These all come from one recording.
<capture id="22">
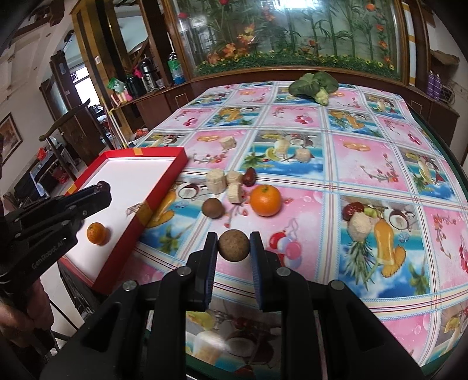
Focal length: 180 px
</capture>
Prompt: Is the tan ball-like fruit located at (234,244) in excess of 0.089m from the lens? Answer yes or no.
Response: yes

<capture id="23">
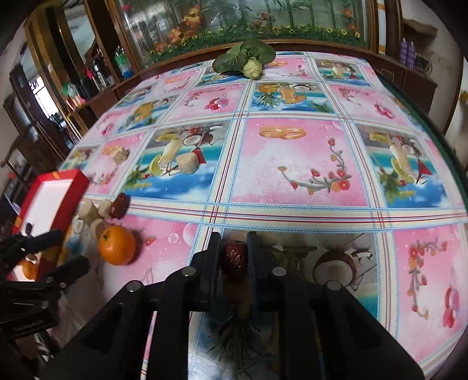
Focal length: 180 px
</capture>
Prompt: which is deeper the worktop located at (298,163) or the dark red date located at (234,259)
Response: the worktop

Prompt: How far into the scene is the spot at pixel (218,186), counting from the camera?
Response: 0.166m

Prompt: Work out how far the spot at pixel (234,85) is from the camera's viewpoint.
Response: 0.310m

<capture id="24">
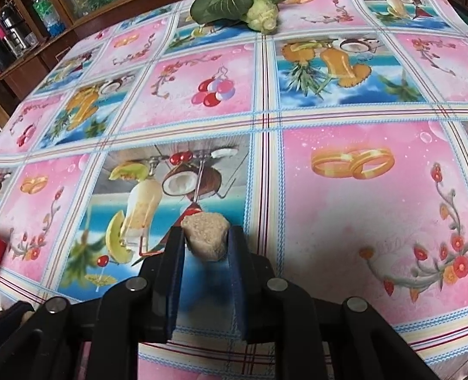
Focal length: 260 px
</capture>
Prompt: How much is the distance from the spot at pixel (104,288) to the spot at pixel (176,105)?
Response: 0.162m

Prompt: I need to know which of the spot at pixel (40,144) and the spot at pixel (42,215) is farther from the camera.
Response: the spot at pixel (40,144)

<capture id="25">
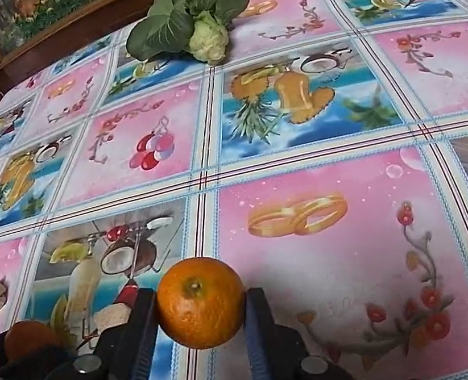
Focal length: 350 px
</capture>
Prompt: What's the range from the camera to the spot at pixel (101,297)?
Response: 0.191m

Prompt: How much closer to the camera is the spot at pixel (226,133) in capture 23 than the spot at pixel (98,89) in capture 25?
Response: 0.191m

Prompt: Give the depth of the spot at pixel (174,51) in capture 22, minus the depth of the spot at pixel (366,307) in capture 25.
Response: 0.978m

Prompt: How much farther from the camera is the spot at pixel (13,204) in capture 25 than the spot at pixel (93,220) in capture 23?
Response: 0.144m

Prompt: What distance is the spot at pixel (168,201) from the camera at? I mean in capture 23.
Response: 0.166m

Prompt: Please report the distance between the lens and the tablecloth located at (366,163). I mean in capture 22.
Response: 0.219m

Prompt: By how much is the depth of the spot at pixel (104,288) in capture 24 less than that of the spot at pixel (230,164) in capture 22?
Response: 0.142m

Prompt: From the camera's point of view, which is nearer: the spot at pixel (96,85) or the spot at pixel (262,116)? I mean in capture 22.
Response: the spot at pixel (262,116)

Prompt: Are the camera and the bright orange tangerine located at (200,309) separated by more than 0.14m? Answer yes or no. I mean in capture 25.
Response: no

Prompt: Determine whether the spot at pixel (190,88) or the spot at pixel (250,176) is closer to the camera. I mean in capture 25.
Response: the spot at pixel (250,176)

